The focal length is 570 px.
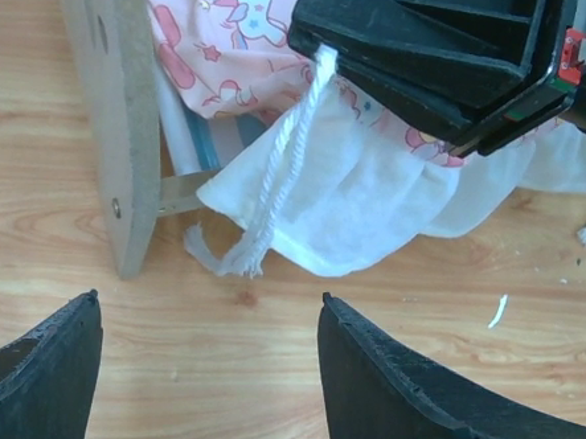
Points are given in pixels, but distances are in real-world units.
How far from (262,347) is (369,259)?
4.46 inches

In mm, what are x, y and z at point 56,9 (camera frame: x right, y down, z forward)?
(-188, -166, 436)

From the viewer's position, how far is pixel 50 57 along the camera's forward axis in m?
0.42

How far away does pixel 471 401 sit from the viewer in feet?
0.28

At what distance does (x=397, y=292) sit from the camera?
0.46m

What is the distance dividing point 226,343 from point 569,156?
26.0 centimetres

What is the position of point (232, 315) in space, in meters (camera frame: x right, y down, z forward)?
(-0.045, 0.070, 0.410)

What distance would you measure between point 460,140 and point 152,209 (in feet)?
0.44

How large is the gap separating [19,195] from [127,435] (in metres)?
0.18

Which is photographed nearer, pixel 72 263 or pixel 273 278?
pixel 72 263

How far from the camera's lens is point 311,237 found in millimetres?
324

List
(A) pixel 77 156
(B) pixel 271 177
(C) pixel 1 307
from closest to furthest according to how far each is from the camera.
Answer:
1. (B) pixel 271 177
2. (C) pixel 1 307
3. (A) pixel 77 156

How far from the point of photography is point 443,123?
0.755 feet

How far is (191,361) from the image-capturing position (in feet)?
1.28

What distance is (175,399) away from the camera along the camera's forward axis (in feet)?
1.25

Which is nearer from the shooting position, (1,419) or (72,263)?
(1,419)

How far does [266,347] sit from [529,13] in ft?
0.91

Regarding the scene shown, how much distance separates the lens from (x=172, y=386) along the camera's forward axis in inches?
15.02

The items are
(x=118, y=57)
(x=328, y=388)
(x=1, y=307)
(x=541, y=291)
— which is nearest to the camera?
(x=328, y=388)

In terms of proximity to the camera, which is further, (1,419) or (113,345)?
(113,345)

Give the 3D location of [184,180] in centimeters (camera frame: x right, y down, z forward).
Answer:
(-5.8, -2.1, 29.9)

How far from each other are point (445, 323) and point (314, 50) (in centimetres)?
30.9

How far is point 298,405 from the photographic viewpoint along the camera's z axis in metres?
0.41
